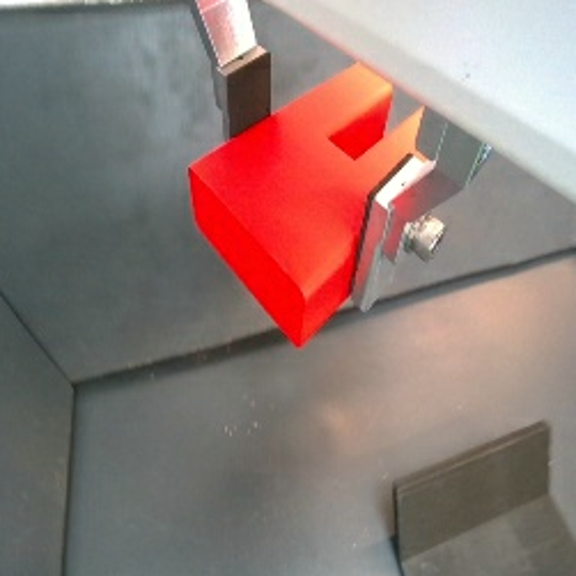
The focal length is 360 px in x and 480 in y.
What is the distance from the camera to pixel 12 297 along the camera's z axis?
9.86 inches

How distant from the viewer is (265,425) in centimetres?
27.1

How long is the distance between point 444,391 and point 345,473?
0.333ft

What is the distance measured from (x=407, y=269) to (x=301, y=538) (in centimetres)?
19.3

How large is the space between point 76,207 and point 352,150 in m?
0.200

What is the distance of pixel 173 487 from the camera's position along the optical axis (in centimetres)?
24.5

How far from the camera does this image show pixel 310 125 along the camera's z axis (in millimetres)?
167

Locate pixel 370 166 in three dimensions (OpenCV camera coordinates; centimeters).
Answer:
(3.5, -3.9, 15.5)

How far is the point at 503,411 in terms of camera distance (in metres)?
0.290

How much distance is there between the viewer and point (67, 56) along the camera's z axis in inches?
9.81

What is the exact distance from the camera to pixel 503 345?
32.2cm

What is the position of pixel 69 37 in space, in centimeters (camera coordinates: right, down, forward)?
(-15.4, -13.3, 24.9)

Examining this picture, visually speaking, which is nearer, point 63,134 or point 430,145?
point 430,145

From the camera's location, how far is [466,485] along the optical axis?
9.18 inches

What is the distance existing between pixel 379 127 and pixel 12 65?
9.75 inches

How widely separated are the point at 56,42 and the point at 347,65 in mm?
221

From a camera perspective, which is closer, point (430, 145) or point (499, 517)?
point (430, 145)

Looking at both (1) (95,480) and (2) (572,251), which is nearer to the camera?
(1) (95,480)

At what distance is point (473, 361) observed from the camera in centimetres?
31.2

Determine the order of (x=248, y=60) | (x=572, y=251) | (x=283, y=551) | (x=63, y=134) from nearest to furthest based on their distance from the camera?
(x=248, y=60) < (x=283, y=551) < (x=63, y=134) < (x=572, y=251)

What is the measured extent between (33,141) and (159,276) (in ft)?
0.363

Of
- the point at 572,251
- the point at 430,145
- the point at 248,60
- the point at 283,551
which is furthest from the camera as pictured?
the point at 572,251

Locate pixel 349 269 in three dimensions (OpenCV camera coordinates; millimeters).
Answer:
(23, -5, 137)
